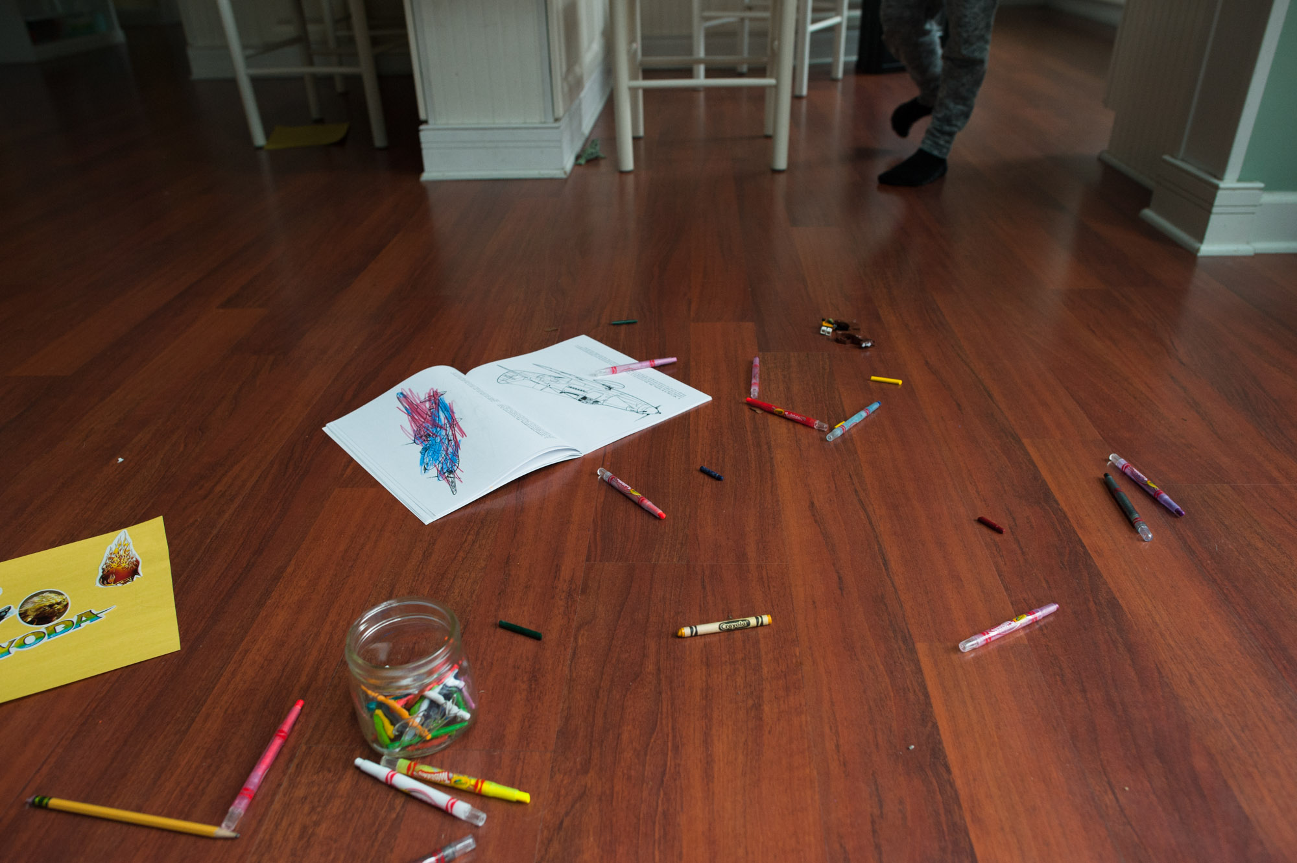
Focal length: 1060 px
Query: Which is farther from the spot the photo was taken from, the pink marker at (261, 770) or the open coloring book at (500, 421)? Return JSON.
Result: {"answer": "open coloring book"}
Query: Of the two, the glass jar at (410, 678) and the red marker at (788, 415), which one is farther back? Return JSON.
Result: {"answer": "red marker"}
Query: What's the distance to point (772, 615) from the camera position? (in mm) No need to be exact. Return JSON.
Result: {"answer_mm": 986}
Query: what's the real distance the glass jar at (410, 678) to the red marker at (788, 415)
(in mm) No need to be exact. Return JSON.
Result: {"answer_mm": 597}
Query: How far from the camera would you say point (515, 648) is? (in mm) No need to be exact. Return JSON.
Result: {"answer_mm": 960}
